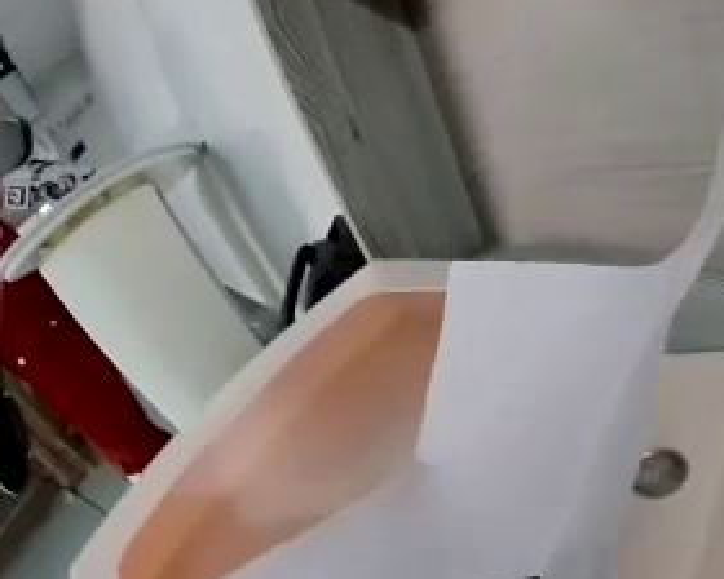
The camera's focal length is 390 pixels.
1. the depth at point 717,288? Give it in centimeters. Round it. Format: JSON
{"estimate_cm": 22}
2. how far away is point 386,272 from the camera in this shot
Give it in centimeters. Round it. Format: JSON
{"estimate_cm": 31}
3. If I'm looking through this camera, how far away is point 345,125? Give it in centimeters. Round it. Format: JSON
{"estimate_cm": 35}
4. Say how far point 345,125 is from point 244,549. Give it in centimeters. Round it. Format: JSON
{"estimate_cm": 32}
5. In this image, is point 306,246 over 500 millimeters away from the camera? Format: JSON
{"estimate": true}
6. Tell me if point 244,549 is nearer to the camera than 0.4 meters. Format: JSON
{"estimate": true}
